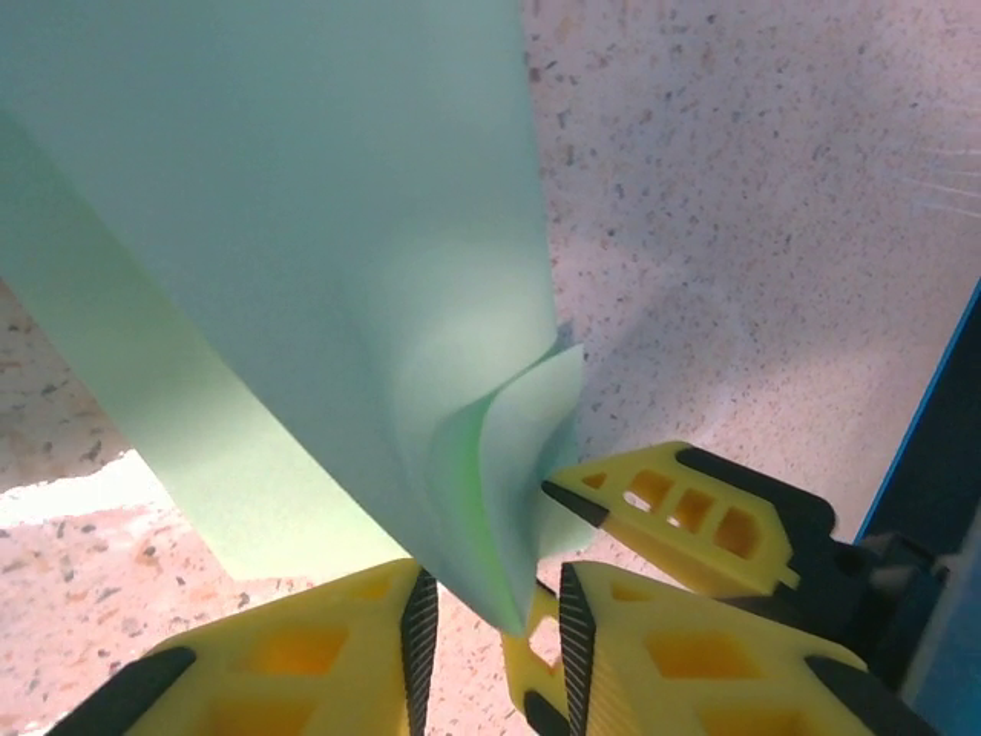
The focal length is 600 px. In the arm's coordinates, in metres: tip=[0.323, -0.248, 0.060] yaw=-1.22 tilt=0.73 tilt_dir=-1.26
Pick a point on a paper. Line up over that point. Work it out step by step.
Paper: pixel (314, 169)
Spot straight below the gripper: (346, 450)
Offset right in the picture ≈ 0.003 m
Offset up in the picture ≈ 0.057 m
Picture right, in the arm's axes = (cos(yaw), sin(yaw)) = (cos(-1.22), sin(-1.22)) = (0.344, -0.939)
Picture up, in the arm's axes = (-sin(yaw), cos(yaw)) = (0.939, 0.344)
Move = offset right × picture right + offset up × picture up = 0.003 × (0.344, -0.939) + 0.057 × (0.939, 0.344) = (0.055, 0.017) m
New position = tip + move = (0.323, -0.248) + (0.055, 0.017) = (0.378, -0.231) m
Distance to move = √(0.055² + 0.017²) = 0.058 m
Already lined up (within 0.02 m)? 0.058 ≥ 0.02, so no
